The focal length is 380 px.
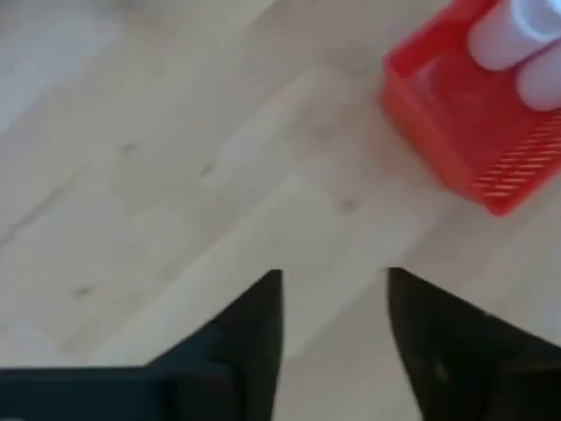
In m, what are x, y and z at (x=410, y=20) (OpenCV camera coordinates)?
(0.093, -0.136, 0.266)

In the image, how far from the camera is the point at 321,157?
0.855 ft

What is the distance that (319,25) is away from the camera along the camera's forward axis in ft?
0.858

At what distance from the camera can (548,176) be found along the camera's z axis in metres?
0.203

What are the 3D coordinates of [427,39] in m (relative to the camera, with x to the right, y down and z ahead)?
(0.087, -0.102, 0.221)

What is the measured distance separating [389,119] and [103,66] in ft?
0.641

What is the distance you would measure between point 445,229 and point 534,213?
7.1cm

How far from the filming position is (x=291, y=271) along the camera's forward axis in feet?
0.847

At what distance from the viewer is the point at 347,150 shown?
0.859 ft

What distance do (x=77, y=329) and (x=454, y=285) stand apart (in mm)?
258

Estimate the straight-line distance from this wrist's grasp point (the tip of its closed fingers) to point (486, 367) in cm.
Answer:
5.5

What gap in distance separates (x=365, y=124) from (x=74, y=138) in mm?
194

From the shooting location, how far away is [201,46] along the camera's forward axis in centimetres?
25.6

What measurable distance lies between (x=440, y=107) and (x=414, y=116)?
0.062 metres

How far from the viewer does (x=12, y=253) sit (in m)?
0.247

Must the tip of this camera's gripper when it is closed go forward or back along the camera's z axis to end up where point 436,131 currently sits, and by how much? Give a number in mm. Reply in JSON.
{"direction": "forward", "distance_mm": 100}

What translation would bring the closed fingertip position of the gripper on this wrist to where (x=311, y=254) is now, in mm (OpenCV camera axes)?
(6, 10, 150)

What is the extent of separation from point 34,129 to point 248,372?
0.253 meters

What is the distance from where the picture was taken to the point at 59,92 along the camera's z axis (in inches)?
9.85

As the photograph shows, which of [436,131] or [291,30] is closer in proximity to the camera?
[436,131]

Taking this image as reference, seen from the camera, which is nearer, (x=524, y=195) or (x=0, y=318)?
(x=524, y=195)

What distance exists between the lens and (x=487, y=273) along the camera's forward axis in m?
0.267

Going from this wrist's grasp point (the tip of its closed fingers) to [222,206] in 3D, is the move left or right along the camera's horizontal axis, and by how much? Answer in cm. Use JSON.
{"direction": "left", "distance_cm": 5.4}

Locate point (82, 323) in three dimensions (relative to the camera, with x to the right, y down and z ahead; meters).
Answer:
(-0.128, 0.073, 0.249)

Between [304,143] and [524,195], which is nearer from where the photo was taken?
[524,195]
